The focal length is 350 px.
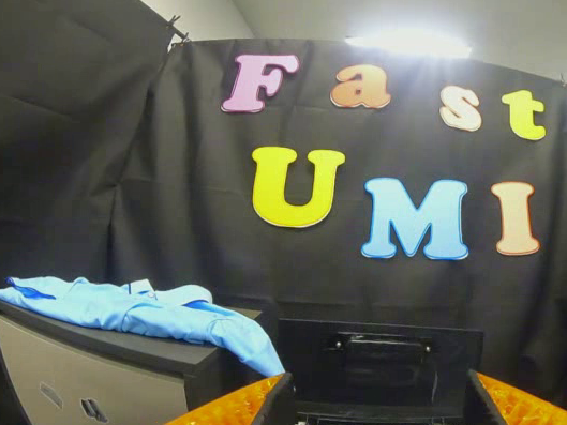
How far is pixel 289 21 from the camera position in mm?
2793

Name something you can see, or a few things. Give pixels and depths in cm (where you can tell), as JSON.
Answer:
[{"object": "clothes", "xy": [150, 312], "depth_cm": 38.8}, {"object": "dark cabinet", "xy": [102, 376]}]

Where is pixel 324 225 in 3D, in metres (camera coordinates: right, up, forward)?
(0.133, -0.048, 1.153)

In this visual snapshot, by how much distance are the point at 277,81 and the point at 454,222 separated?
915 mm

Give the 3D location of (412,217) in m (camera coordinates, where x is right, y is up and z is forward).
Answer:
(0.415, -0.017, 1.087)

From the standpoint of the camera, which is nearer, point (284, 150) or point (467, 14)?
point (284, 150)

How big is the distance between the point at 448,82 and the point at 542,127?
1.444ft

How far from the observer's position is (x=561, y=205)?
0.964 m

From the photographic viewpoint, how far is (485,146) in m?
1.108

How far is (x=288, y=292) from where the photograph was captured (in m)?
1.108

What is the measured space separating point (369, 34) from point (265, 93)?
2.071 meters

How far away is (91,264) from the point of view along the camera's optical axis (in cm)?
103.7

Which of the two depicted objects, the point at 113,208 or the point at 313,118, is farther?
the point at 313,118

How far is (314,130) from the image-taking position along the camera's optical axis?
49.45 inches

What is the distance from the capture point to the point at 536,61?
2227 mm

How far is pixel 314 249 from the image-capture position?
113.5cm

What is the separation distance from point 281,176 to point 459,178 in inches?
24.29

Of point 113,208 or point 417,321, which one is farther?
point 113,208
